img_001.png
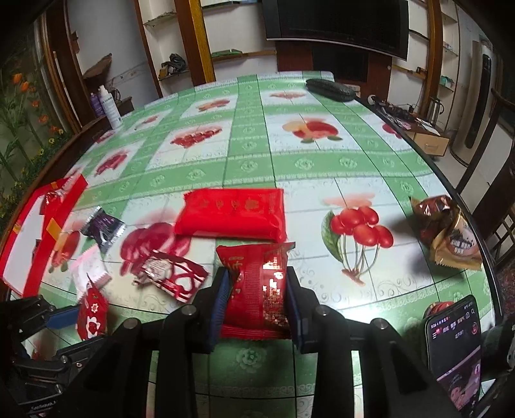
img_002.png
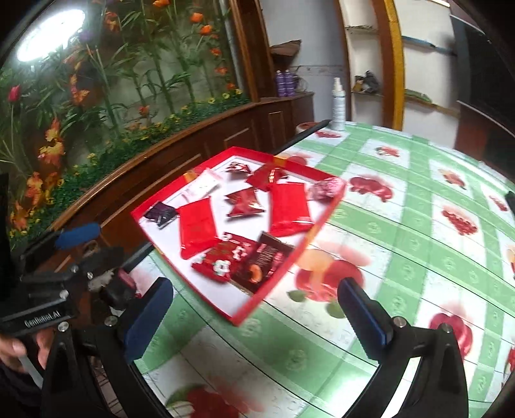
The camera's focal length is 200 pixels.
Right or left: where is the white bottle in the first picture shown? Left.
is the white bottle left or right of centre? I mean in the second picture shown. Right.
